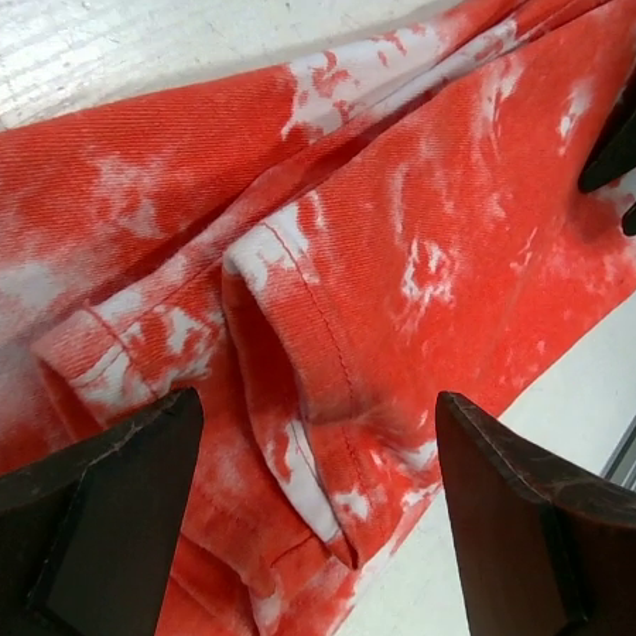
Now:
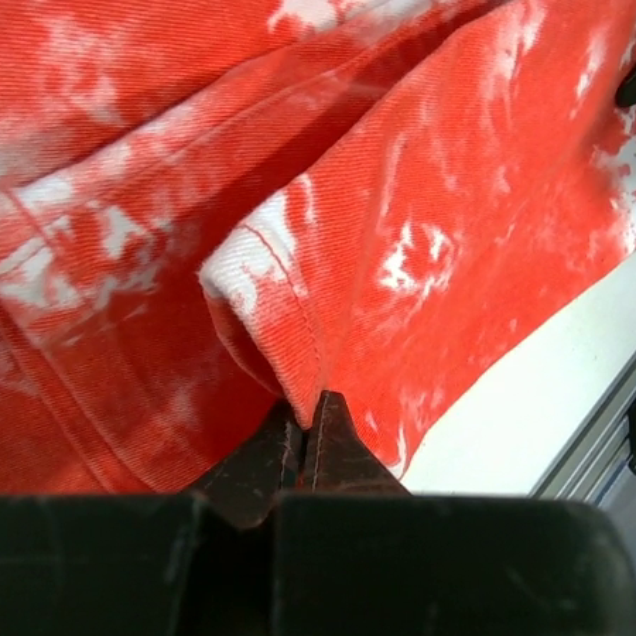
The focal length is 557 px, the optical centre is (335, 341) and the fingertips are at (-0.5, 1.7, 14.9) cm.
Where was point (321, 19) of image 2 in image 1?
[328, 121]
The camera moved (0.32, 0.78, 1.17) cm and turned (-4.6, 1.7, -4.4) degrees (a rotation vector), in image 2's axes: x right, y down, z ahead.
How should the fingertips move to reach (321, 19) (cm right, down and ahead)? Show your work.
In image 1: (328, 121)
Lens distortion: small
Without the rotation = (328, 121) rotated by (4.6, -1.7, 4.4) degrees = (330, 67)
Disparity in y = 67 − 19 = 48 px
Pixels from centre = 67 − 341 = -274 px
Depth = (focal length × move down − pixels from centre × move ahead) ÷ disparity = (557 × 0.78 − (-274) × 1.17) ÷ 48 = (434.46 − (-320.58)) ÷ 48 = 755.04 ÷ 48 = 15.7 cm
Right of the camera = (x − centre x) × depth ÷ focal length = (321 − 335) × 15.7 ÷ 557 = -0.4 cm
Down from the camera = (y − centre y) × depth ÷ focal length = (19 − 341) × 15.7 ÷ 557 = -9.1 cm
Offset = (right, down, depth) − fingertips = (-0.4, -9.1, 15.7) − (-0.5, 1.7, 14.9) = (0.1, -10.8, 0.8) cm
Between the fingers? no
